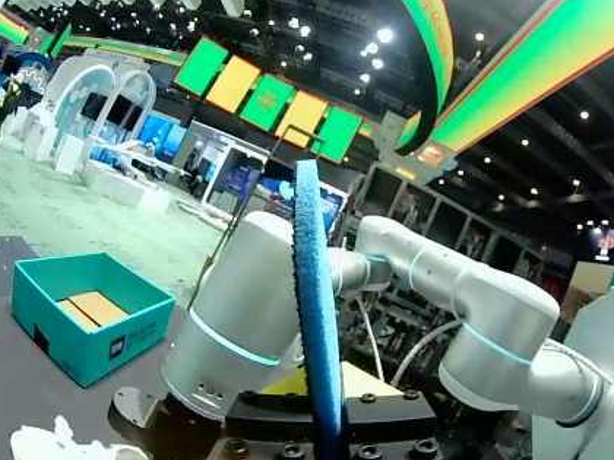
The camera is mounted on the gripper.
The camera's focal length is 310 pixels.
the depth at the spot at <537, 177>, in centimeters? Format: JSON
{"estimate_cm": 590.8}
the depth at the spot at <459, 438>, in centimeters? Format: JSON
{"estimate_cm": 198.5}
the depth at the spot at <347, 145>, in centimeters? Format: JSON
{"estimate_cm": 698.0}
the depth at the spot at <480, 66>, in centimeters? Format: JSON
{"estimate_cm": 427.2}
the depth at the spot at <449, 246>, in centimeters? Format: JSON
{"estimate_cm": 228.3}
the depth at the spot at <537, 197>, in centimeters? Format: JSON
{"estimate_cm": 615.7}
